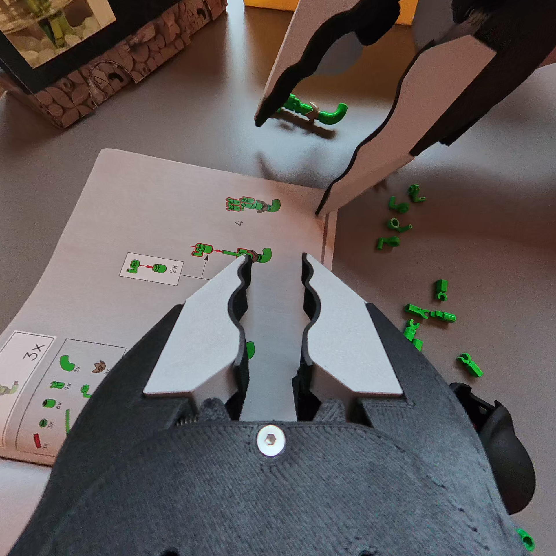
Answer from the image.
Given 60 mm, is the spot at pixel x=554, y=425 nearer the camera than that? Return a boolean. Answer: False
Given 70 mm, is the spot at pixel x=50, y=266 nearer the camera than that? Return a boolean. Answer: False
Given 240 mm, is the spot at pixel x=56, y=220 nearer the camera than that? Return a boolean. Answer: True
